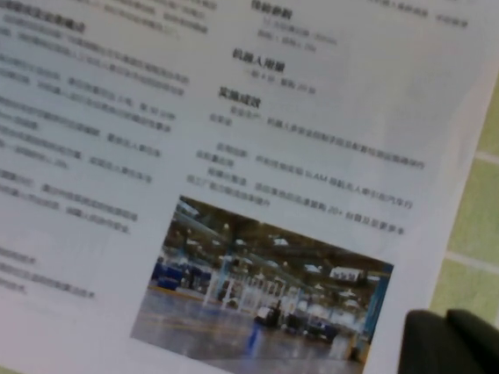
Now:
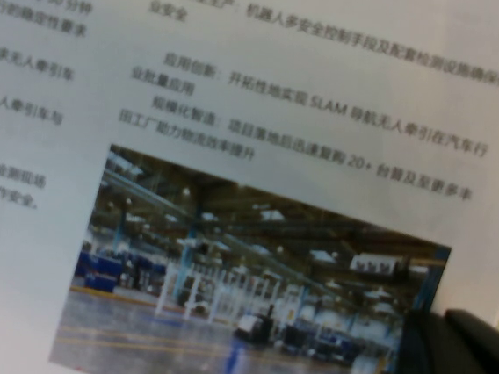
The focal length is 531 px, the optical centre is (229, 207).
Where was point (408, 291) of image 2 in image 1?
[367, 292]
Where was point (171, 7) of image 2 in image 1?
[222, 118]
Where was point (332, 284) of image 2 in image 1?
[318, 286]
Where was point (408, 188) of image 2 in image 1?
[365, 226]
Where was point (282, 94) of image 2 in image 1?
[287, 169]
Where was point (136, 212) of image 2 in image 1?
[193, 238]
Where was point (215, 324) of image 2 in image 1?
[242, 313]
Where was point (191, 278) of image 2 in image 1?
[228, 282]
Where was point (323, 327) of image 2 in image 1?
[312, 315]
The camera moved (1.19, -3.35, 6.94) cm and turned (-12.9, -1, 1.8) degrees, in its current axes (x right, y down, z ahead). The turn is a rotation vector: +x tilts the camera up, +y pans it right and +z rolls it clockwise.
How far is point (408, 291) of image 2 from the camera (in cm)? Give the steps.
In image 1: (367, 292)
Lens distortion: small
With the camera's turn undone = (367, 292) rotated by (12.9, 1, -1.8) degrees = (376, 167)
Shift in y = 167 - 291 = -124 px
Pixels from centre = 167 - 207 = -40 px
Depth = (focal length * move down - pixels from centre * move ahead) / shift = (531 * (-3.35) - (-40) * 6.94) / (-124) = (-1778.85 - (-277.6)) / (-124) = -1501.25 / (-124) = 12.1 cm
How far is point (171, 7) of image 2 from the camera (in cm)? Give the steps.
In image 1: (222, 118)
Lens distortion: small
With the camera's turn undone = (222, 118) rotated by (12.9, 1, -1.8) degrees = (226, -12)
Shift in x = 226 - 171 = 55 px
Pixels from centre = 226 - 229 = -3 px
Depth = (focal length * move right - pixels from centre * move ahead) / shift = (531 * 1.19 - (-3) * 6.94) / 55 = (631.89 - (-20.82)) / 55 = 652.71 / 55 = 11.9 cm
